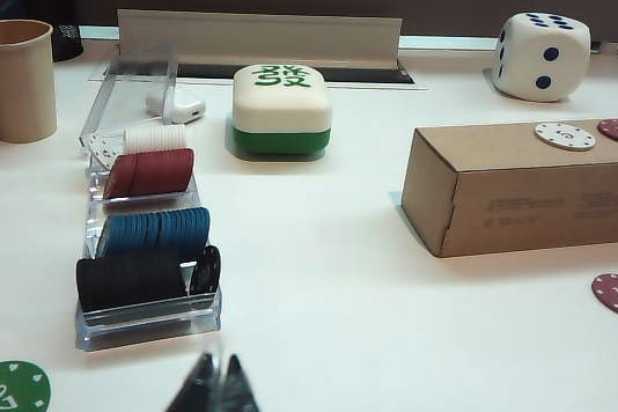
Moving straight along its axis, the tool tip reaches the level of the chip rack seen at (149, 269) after 15.1 centimetres.
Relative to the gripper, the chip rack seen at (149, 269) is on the left.
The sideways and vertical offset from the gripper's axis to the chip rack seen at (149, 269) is 5.5 centimetres left and 10.3 centimetres down.
